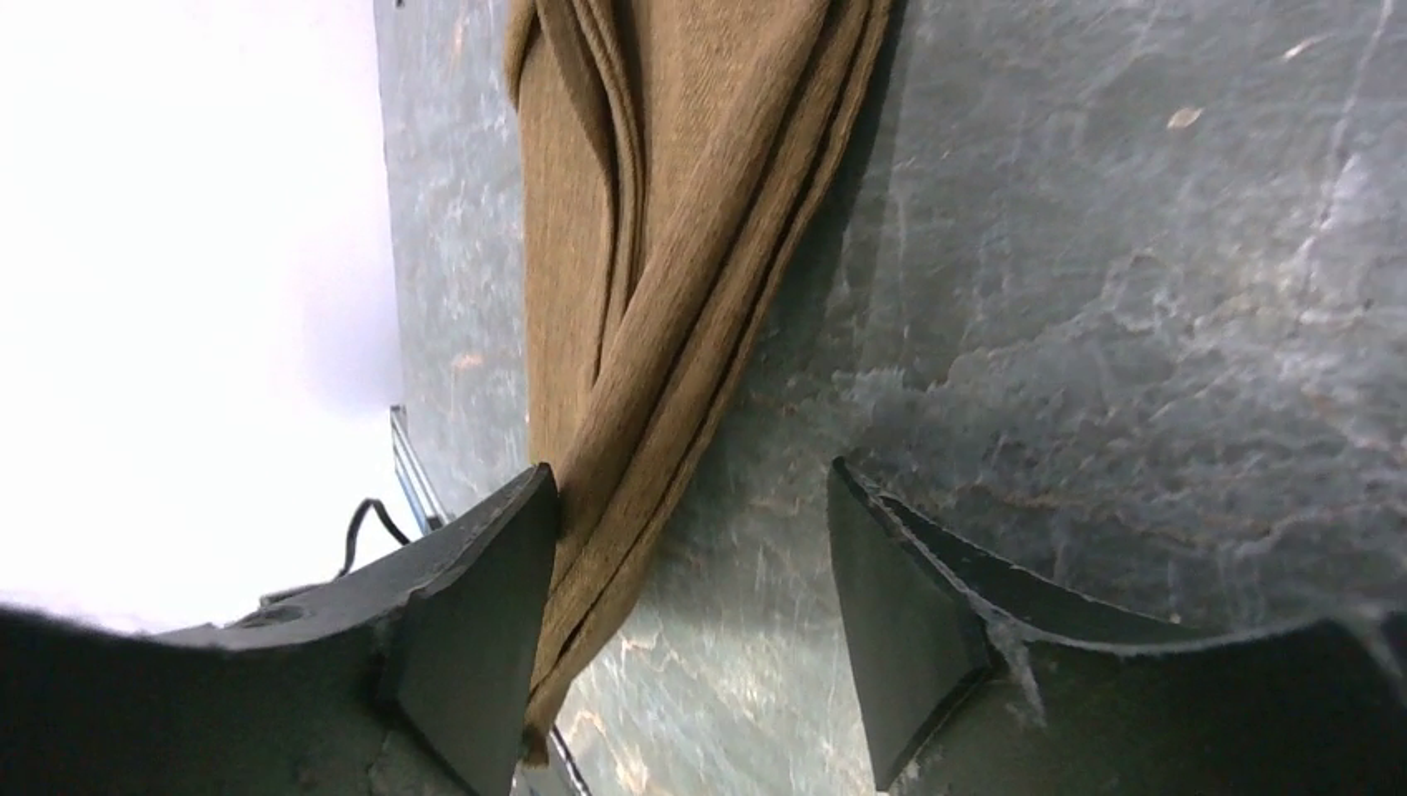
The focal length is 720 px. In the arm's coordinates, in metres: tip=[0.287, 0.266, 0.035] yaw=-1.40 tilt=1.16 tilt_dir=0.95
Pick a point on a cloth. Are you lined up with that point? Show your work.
Cloth: at (686, 100)
Where the gripper would land, going straight down: (803, 461)
Offset right in the image ≈ -0.027 m
Offset up in the image ≈ 0.083 m
Image right, in the arm's axes = (cos(yaw), sin(yaw)) = (cos(-1.40), sin(-1.40)) = (0.170, -0.985)
Image up, in the arm's axes = (-sin(yaw), cos(yaw)) = (0.985, 0.170)
Move = offset right * image right + offset up * image up = -0.027 * (0.170, -0.985) + 0.083 * (0.985, 0.170) = (0.077, 0.041) m
Goal = tip + move = (0.287, 0.266) + (0.077, 0.041) = (0.364, 0.307) m
Length of the move = sqrt(0.077^2 + 0.041^2) = 0.087 m
Lined up (within 0.02 m)? 0.087 >= 0.02, so no
